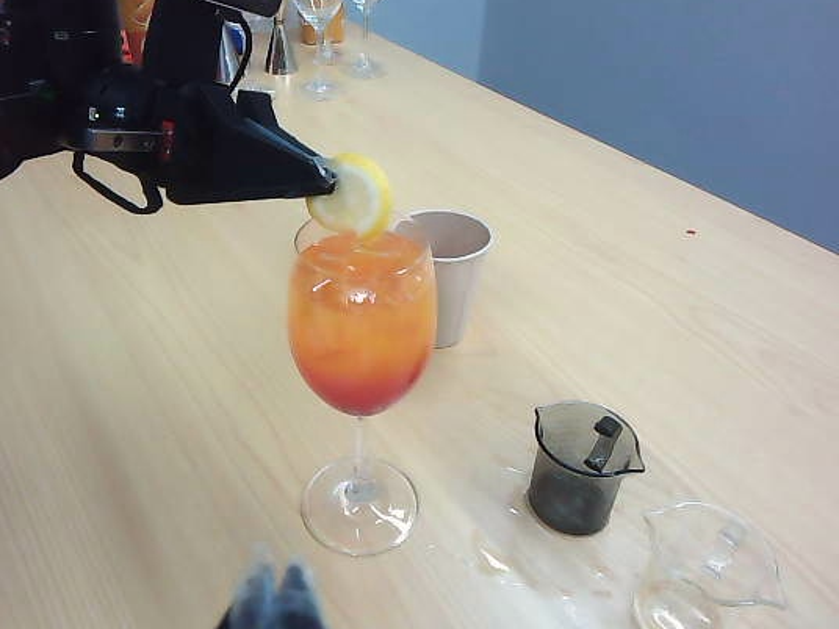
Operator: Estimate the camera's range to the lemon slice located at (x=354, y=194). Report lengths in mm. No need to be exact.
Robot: About 350 mm.
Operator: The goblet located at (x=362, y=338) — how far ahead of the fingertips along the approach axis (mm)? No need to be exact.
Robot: About 211 mm.
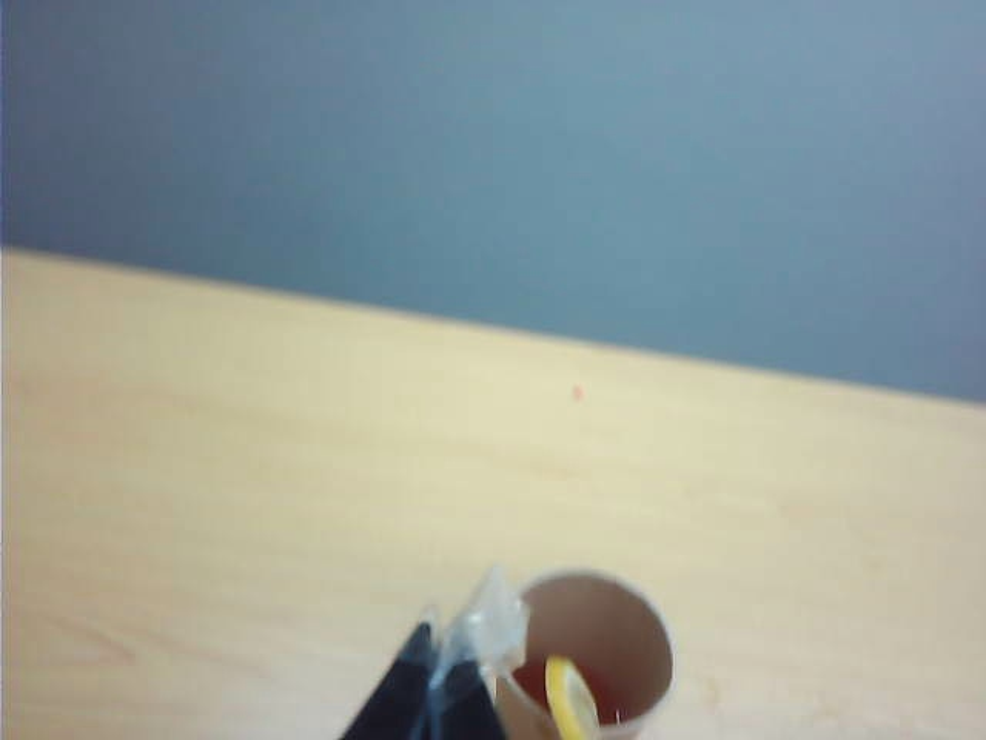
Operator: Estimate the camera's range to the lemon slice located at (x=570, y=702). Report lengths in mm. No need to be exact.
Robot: About 242 mm.
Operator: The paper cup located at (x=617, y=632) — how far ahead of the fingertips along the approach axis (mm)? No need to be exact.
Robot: About 157 mm.
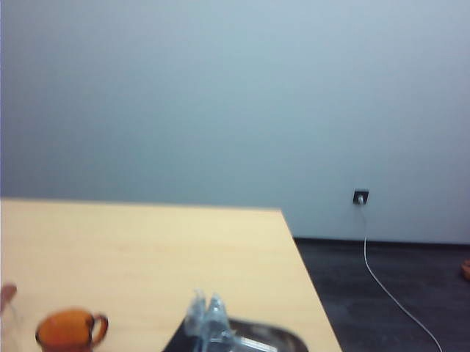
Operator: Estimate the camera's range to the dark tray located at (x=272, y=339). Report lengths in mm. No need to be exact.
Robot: About 402 mm.
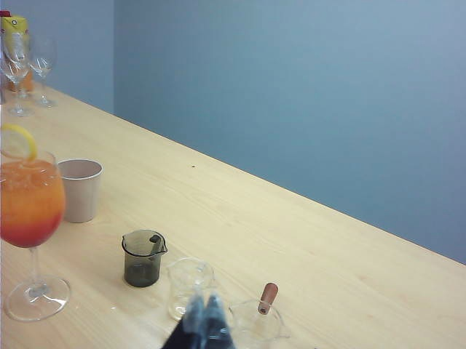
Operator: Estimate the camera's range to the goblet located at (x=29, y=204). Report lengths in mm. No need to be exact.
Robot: About 337 mm.
